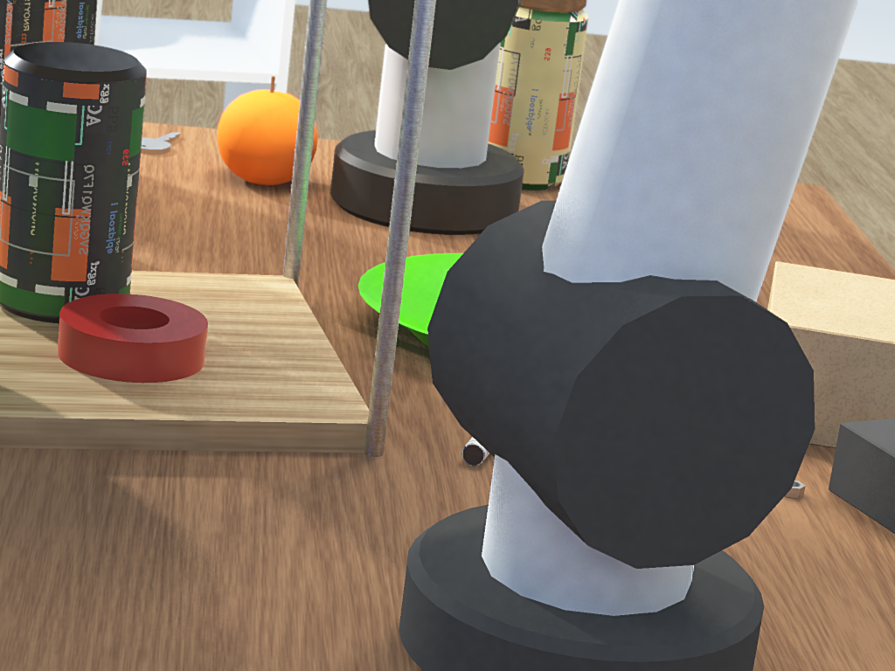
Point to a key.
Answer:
(158, 144)

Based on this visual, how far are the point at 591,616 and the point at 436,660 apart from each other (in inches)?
2.24

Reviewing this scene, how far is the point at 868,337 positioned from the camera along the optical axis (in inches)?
42.75

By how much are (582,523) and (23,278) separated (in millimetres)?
407

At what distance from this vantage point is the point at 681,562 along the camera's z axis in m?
0.801

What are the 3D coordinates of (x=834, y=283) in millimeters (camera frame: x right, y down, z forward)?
(192, -26, 1164)

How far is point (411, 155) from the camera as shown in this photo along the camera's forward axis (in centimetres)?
98.4

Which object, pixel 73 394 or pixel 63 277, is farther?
pixel 63 277

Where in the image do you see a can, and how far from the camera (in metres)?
(68, 174), 1.075 metres

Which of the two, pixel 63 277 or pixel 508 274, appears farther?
pixel 63 277

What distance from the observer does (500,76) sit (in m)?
1.463

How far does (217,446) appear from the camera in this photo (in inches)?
39.84

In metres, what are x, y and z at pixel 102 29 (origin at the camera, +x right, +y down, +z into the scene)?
(-0.425, -0.378, 2.887)

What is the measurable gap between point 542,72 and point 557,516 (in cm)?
68.9

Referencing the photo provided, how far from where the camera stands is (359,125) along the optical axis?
4.639 meters

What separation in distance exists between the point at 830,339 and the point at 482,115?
35.6cm

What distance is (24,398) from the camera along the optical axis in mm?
1006

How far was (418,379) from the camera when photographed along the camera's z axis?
3.700 ft

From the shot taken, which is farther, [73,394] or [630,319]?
[73,394]
